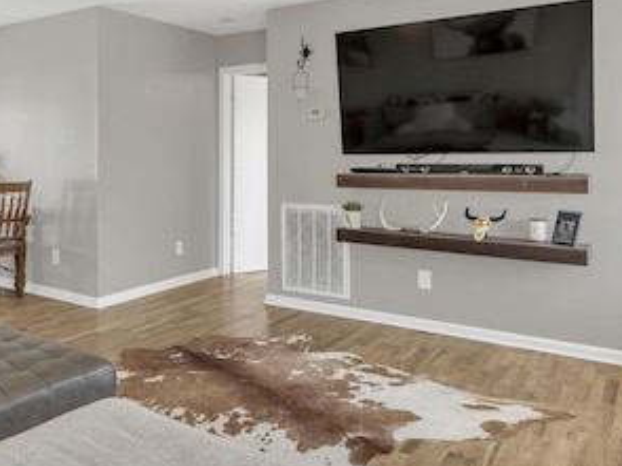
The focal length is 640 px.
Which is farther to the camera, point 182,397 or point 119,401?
point 182,397

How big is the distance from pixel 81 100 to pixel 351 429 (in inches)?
130

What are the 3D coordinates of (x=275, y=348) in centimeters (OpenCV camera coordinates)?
(-24, 70, 402)

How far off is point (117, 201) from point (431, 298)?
8.06ft

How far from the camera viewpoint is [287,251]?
506 cm

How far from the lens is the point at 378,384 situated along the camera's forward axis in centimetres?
350

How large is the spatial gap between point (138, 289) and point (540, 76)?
3.34 m

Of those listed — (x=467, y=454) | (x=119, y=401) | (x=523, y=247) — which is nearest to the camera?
(x=119, y=401)

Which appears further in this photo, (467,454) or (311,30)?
(311,30)

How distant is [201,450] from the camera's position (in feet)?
5.35

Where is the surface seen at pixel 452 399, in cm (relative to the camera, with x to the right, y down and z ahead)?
(64, 79, 338)

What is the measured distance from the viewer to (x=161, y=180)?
5.44 metres

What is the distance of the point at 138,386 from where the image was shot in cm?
327

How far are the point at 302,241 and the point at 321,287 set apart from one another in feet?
1.22

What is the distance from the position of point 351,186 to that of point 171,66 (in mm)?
2019

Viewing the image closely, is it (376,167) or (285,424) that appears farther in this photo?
(376,167)

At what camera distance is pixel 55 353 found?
2357mm

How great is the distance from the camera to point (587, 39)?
3.99 meters

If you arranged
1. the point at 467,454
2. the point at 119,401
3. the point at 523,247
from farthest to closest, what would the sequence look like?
1. the point at 523,247
2. the point at 467,454
3. the point at 119,401

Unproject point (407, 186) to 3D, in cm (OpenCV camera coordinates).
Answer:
(62, -33, 452)

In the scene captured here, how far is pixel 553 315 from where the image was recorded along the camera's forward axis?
4.31 meters

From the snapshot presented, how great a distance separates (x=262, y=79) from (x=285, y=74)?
5.54 ft

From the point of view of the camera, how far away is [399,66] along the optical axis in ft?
14.6
